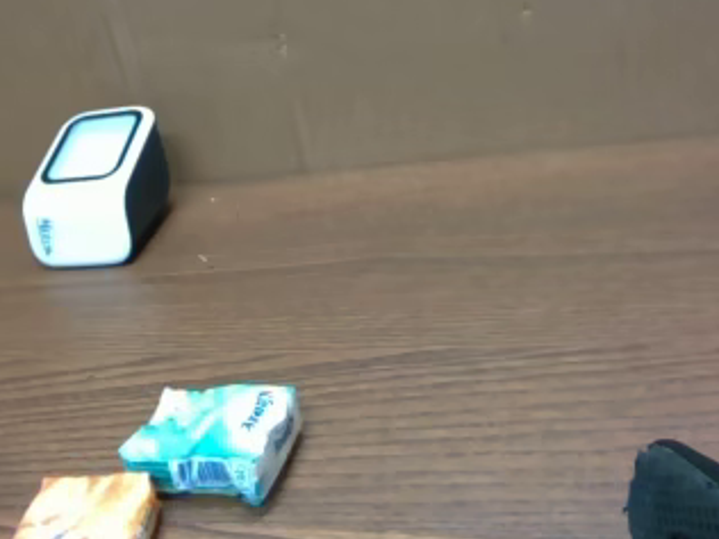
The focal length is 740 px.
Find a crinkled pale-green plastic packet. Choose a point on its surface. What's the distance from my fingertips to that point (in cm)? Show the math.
Where the fingertips would meet: pixel (278, 475), depth ≈ 9.5 cm
Crinkled pale-green plastic packet: pixel (212, 444), depth ≈ 32.6 cm
Forward = object depth - fingertip depth = 32.6 - 9.5 = 23.1 cm
Right of the fingertips ≈ -3.0 cm
Down from the fingertips ≈ 7.1 cm
Straight-line distance = √(forward² + right² + down²) = √(23.1² + (-3.0)² + 7.1²) = 24.4 cm
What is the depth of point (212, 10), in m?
0.622
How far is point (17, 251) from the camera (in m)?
0.643
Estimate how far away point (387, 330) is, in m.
0.429
